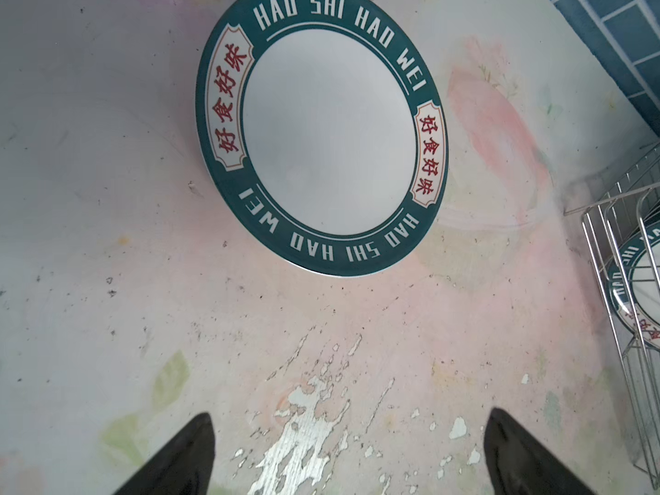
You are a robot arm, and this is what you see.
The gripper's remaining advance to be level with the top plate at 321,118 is 17.5cm.
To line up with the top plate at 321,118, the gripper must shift left.
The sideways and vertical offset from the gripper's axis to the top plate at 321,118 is 1.7cm to the left and 6.5cm up.
